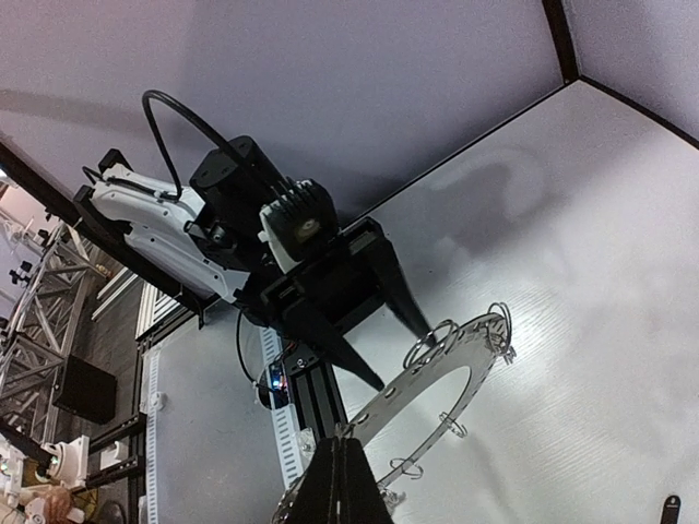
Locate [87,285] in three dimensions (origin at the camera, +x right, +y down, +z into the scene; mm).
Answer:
(-2893, 258, 3625)

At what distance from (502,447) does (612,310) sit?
8.45 inches

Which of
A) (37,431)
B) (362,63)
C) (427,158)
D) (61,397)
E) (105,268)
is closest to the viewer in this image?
(362,63)

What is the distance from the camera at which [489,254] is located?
1.731ft

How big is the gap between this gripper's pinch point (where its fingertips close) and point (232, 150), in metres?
0.241

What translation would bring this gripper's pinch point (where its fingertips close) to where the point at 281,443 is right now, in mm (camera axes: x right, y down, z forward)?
(-92, 231, 442)

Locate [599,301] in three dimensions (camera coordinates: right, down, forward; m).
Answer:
(0.328, 0.049, 0.394)

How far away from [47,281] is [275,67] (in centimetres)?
427.5

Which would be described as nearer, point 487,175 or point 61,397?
point 487,175

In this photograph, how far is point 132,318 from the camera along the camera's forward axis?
287.4cm

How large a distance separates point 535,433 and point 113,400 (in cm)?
289.7

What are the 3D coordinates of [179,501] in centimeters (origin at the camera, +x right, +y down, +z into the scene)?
(-30.2, 45.0, 56.3)

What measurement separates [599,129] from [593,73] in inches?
7.76

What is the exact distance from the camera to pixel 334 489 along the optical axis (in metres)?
0.070

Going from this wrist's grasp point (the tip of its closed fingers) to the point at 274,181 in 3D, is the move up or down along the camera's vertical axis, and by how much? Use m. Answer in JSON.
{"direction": "up", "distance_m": 0.115}

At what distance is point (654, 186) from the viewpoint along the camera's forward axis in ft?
1.361

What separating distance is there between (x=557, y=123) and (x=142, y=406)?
1.098 metres

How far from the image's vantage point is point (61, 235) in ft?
11.554

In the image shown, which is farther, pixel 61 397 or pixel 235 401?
pixel 61 397

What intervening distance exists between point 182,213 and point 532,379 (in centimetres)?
44.4

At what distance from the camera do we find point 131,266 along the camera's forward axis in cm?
72.3

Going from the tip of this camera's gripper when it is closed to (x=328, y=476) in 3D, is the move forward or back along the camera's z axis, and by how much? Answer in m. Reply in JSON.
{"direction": "back", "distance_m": 0.021}

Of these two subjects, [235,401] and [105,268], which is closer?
[235,401]

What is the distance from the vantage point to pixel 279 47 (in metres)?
0.531

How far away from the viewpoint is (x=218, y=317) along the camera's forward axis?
0.807 m

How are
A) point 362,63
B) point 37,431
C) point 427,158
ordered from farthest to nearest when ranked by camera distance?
point 37,431 → point 427,158 → point 362,63

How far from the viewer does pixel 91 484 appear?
709 mm
